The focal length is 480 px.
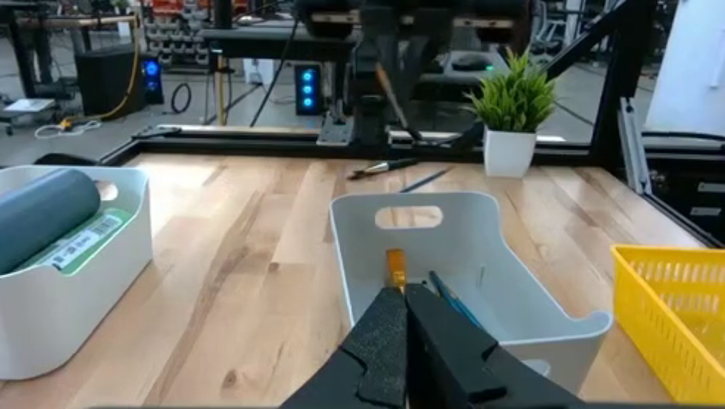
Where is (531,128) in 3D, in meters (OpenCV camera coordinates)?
(0.233, -0.104, 0.665)

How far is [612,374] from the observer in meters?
0.319

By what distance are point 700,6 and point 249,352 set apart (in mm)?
2969

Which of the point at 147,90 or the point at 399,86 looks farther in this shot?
the point at 147,90

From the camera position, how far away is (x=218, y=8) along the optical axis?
1217 millimetres

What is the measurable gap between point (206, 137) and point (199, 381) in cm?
54.9

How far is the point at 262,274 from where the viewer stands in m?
0.427

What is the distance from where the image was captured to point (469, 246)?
39.4 centimetres

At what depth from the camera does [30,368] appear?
0.290 meters

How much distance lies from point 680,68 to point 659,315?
2822 millimetres

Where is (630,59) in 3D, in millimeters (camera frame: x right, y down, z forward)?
(382, -206, 688)

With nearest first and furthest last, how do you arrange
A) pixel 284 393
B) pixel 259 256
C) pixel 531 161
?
pixel 284 393 → pixel 259 256 → pixel 531 161

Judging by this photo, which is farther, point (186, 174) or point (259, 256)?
point (186, 174)

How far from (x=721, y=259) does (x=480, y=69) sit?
96.0 centimetres

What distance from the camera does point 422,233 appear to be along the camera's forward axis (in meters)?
0.391

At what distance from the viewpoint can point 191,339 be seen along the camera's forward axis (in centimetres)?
33.9

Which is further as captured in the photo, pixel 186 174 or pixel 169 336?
pixel 186 174

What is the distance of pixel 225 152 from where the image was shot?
2.477ft

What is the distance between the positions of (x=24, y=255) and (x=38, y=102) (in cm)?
368.6

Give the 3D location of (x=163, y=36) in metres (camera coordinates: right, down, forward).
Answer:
(-1.521, -1.287, 3.655)

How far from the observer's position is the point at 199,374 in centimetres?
30.7

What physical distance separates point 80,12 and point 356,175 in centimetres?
353.0

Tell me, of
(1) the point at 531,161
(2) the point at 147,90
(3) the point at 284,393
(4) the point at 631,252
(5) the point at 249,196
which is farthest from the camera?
(2) the point at 147,90
